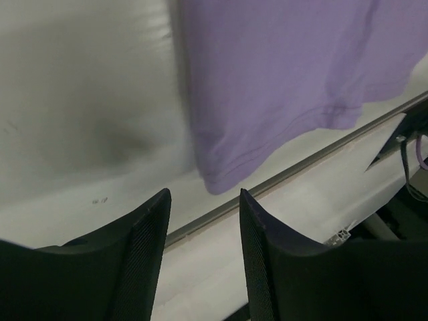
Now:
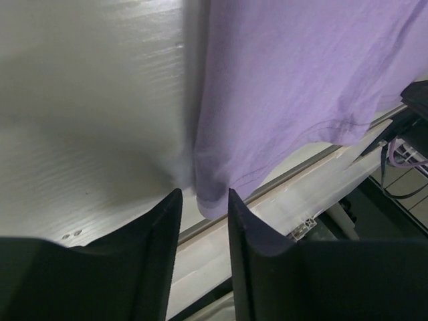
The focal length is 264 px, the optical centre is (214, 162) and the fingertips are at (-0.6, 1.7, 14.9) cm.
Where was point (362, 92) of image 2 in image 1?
[347, 77]
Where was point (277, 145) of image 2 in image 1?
[270, 127]
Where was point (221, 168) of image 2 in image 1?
[217, 146]
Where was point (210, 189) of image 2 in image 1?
[210, 167]
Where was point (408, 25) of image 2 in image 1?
[373, 12]
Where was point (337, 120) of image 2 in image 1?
[329, 106]
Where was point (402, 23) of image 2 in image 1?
[365, 10]
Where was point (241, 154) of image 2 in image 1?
[235, 134]
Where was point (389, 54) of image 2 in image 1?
[362, 39]
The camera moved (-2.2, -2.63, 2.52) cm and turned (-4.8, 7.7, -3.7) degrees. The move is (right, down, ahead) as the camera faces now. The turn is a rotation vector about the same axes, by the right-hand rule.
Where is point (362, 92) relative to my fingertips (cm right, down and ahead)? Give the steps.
Match in image 1: (347, 77)
Lens distortion: small
Without the rotation = (347, 77) rotated by (4.8, -7.7, 3.7) degrees = (314, 65)
Shift in x = 314 - 362 = -48 px
Pixels from centre = 314 - 214 = 100 px
Depth = (focal length * move right - pixels from centre * move ahead) / shift = (264 * (-2.2) - 100 * 2.52) / (-48) = (-580.8 - 252) / (-48) = -832.8 / (-48) = 17.3 cm
Right of the camera: about 9.8 cm
Down from the camera: about -4.7 cm
From the fingertips = (right, down, depth) - fingertips = (9.8, -4.7, 17.3) - (-0.6, 1.7, 14.9) = (10.4, -6.4, 2.4) cm
Between the fingers? no
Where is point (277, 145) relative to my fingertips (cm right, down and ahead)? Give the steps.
Match in image 1: (270, 127)
Lens distortion: small
Without the rotation = (270, 127) rotated by (4.8, -7.7, 3.7) degrees = (237, 108)
Shift in x = 237 - 277 = -40 px
Pixels from centre = 237 - 214 = 23 px
Depth = (focal length * move right - pixels from centre * move ahead) / shift = (264 * (-2.2) - 23 * 2.52) / (-40) = (-580.8 - 57.96) / (-40) = -638.76 / (-40) = 16.0 cm
Right of the camera = (x - centre x) * depth / focal length = (277 - 214) * 16.0 / 264 = 3.8 cm
Down from the camera = (y - centre y) * depth / focal length = (145 - 162) * 16.0 / 264 = -1.0 cm
From the fingertips = (right, down, depth) - fingertips = (3.8, -1.0, 16.0) - (-0.6, 1.7, 14.9) = (4.4, -2.7, 1.1) cm
Between the fingers? no
